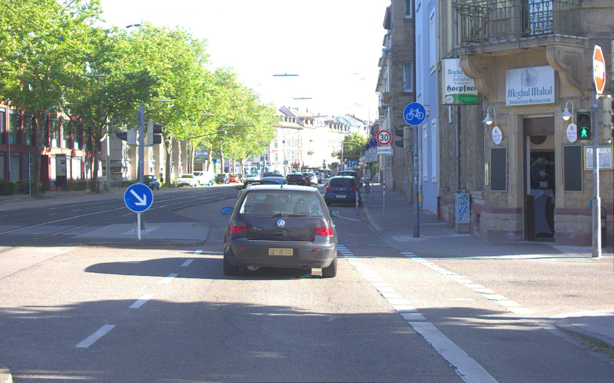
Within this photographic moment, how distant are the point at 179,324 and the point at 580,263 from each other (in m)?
11.0

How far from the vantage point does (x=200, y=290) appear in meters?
14.5

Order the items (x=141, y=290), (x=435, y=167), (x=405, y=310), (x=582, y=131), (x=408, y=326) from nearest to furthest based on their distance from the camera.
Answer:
1. (x=408, y=326)
2. (x=405, y=310)
3. (x=141, y=290)
4. (x=582, y=131)
5. (x=435, y=167)

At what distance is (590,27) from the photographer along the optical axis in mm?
22788

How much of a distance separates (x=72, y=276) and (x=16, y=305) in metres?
3.16

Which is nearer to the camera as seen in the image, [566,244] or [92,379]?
[92,379]

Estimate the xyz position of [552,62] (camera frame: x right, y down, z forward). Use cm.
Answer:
(530, -267, 2349)

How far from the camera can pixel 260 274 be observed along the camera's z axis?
618 inches

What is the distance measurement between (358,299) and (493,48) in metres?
11.0

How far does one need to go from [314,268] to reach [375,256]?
21.1ft

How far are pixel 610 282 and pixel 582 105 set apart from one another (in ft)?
24.4

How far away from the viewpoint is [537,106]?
2377 centimetres

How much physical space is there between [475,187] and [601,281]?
1452cm

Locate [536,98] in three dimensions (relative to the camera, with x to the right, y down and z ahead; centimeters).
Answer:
(499, -191, 2357)

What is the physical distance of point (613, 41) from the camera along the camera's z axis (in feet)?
74.1

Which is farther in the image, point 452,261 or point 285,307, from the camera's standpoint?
point 452,261

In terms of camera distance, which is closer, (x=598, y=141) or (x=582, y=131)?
(x=598, y=141)

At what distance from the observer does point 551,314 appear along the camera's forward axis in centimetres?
1274

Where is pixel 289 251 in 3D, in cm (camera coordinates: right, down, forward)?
(-22, 89, 1546)

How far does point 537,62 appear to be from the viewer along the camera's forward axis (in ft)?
78.0

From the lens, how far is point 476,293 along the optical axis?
1480 centimetres

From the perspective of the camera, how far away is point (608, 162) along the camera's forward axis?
2071 centimetres

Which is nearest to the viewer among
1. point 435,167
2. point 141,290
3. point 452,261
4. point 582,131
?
point 141,290
